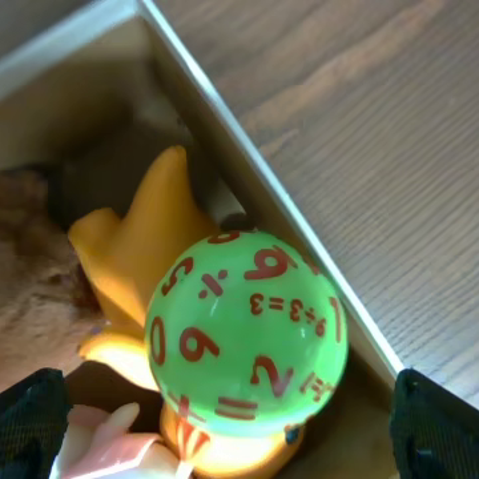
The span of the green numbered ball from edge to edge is 5.8 centimeters.
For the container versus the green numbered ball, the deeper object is the container.
